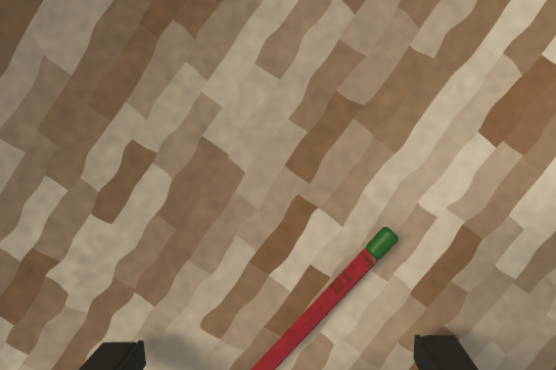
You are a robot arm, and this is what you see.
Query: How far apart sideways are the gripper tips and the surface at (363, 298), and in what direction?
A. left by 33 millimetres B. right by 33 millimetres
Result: B
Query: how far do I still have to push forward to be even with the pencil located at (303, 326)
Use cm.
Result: 0.8 centimetres
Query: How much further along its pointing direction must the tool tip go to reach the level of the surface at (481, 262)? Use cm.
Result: 1.6 centimetres
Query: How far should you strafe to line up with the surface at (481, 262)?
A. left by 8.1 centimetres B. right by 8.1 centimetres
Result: B
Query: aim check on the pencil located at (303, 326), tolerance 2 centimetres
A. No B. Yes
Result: B
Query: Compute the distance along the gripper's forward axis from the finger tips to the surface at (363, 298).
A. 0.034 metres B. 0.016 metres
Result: B
